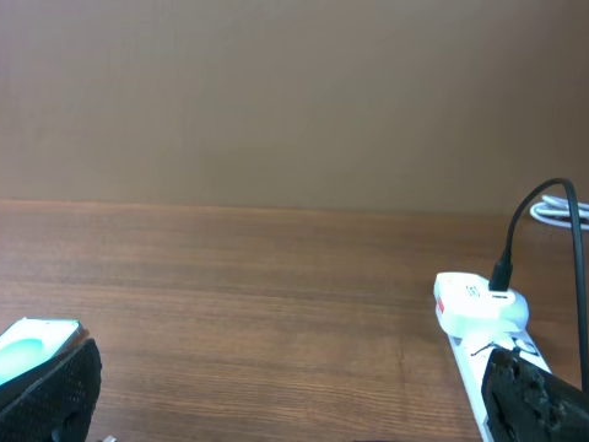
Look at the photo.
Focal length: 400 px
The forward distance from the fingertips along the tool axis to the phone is 20.3 cm.
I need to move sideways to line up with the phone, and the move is 23.4 cm to the left.
